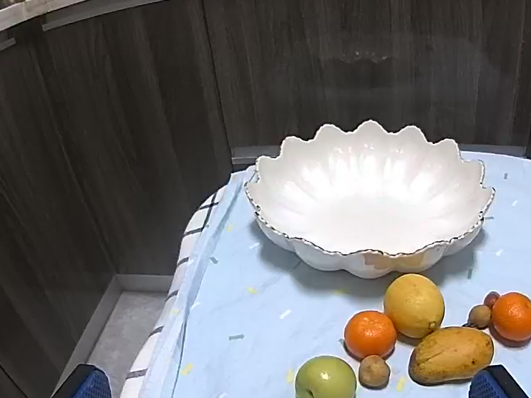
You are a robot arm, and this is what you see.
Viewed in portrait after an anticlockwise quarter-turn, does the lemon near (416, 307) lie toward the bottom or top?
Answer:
top
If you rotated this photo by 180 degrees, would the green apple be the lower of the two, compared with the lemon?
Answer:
no
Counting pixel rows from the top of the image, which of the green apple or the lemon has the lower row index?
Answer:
the lemon
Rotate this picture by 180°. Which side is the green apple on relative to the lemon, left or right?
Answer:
right
